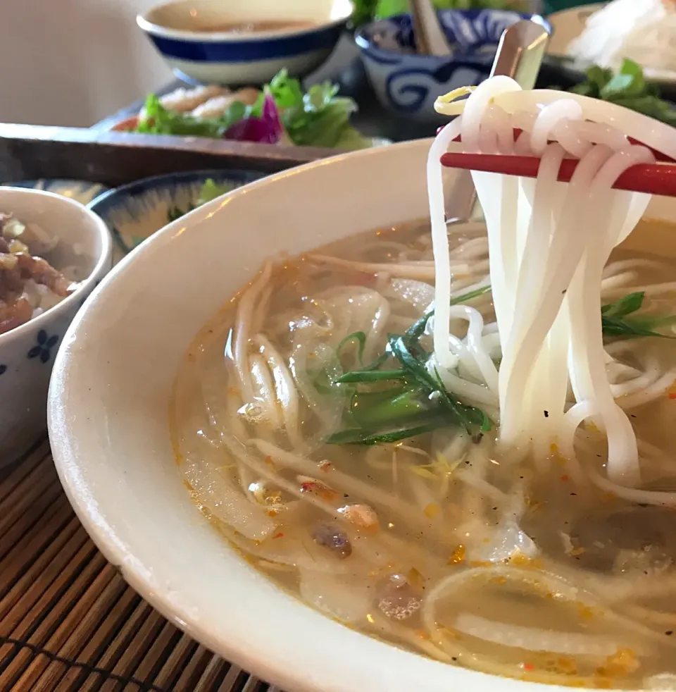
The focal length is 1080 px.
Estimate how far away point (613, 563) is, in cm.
38.1
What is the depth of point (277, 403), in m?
0.43
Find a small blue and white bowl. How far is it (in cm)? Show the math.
Pixel: (432, 72)
Edge pixels: (369, 79), (545, 20)
Apparent size = sqrt((545 - 369)**2 + (79 - 20)**2) = 186 px
Actual size ~ 10.3 cm
Depth = focal length * actual size / apparent size = 1080 * 10.3 / 186 = 59.8 cm
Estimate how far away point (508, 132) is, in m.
0.36
